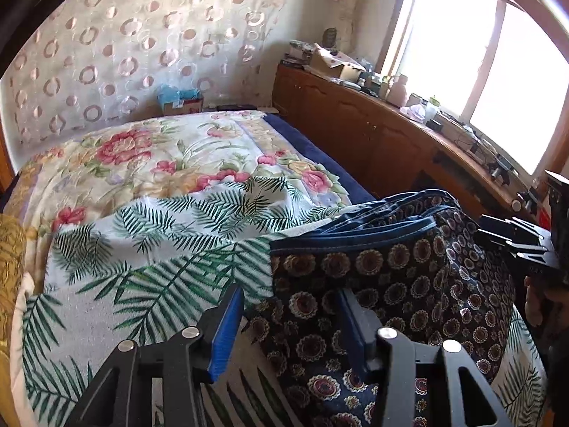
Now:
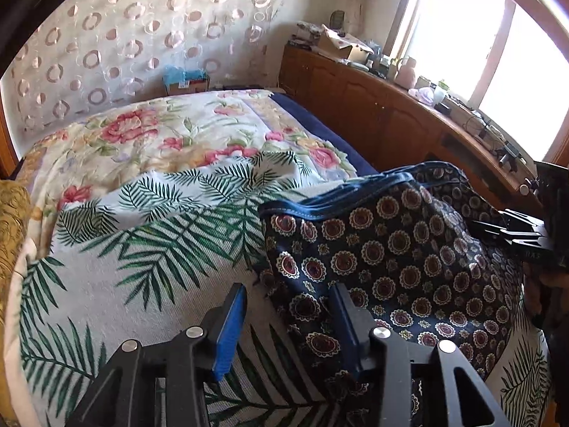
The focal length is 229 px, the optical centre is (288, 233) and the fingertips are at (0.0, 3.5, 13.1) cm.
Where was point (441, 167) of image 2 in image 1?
[440, 195]
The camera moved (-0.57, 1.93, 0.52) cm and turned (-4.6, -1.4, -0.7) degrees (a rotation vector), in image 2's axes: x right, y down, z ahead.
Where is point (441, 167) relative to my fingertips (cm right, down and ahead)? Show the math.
In image 1: (440, 195)
Lens distortion: too large to triangulate
Estimated depth ≈ 22.8 cm
Right of the camera ≈ 19.2 cm
Down from the camera ≈ -8.3 cm
Offset = (right, down, depth) − fingertips = (19.2, -8.3, 22.8) − (0.0, 3.5, 13.1) = (19.2, -11.8, 9.7) cm
Between the fingers? no
